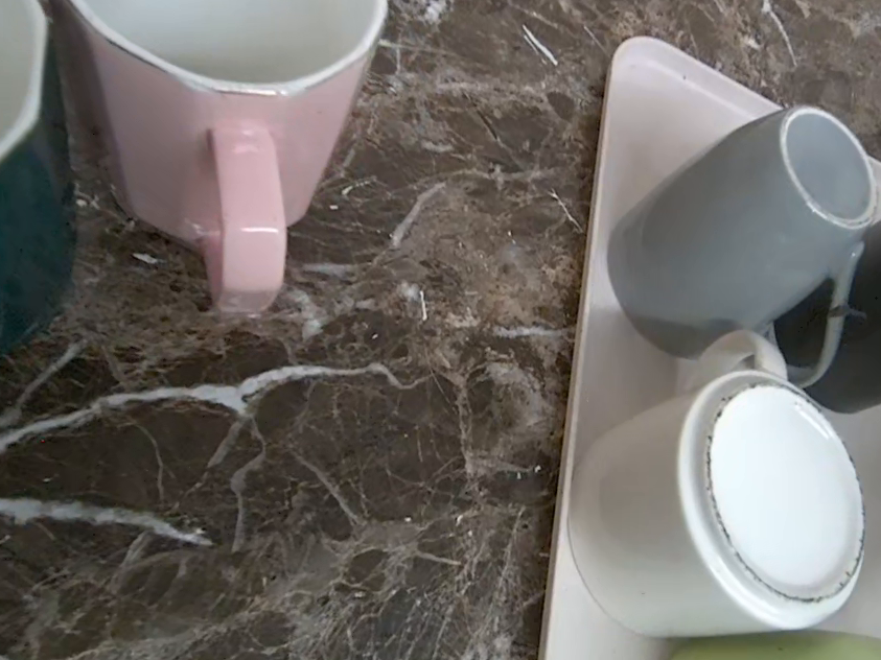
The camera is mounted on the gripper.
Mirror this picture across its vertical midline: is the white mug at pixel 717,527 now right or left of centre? left
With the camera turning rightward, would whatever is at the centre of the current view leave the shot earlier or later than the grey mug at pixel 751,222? earlier
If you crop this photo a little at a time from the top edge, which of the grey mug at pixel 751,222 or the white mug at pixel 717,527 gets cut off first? the grey mug
